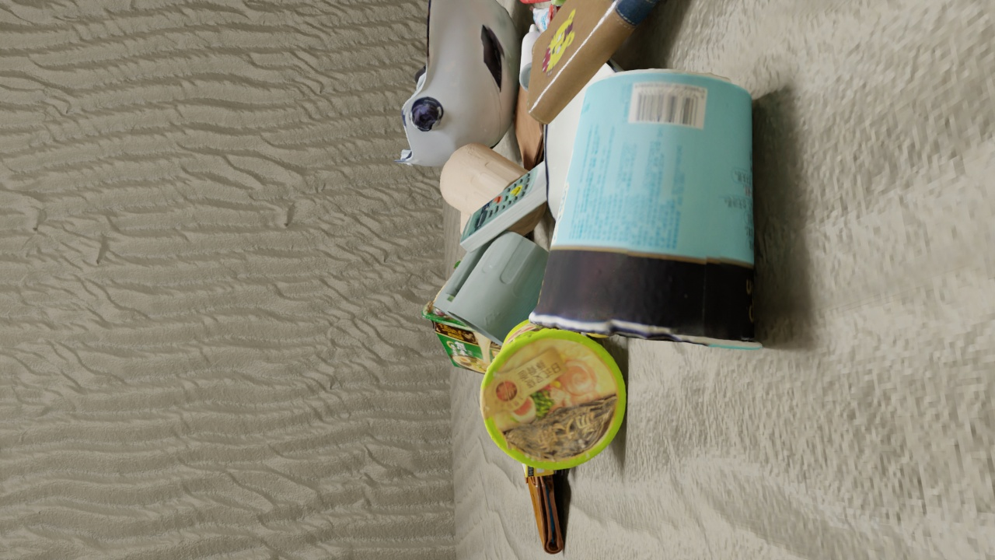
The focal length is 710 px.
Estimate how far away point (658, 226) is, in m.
0.29
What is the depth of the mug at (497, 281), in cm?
75.4
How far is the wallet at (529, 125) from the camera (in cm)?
85.8
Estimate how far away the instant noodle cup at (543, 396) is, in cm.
60.2
